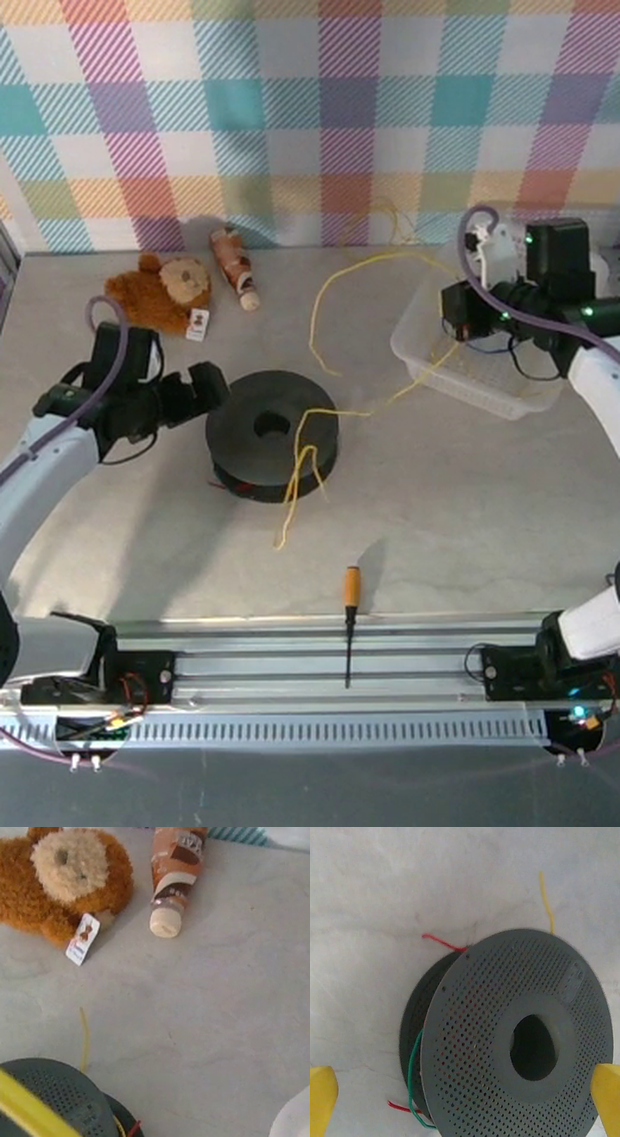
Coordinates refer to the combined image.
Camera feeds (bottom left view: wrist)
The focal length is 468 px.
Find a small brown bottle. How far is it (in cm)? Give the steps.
Pixel: (176, 851)
Opposite edges: (151, 862), (200, 870)
Span in the image = sqrt((200 - 151)^2 + (870 - 862)^2) = 50 px
Physical span: about 5.4 cm
Distance from the camera = focal length * physical span / span in the image = 468 * 5.4 / 50 = 50.5 cm
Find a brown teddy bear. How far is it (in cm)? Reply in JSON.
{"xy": [45, 874], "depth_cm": 49.0}
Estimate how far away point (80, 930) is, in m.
0.530
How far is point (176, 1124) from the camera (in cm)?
40.3
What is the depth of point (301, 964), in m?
0.448
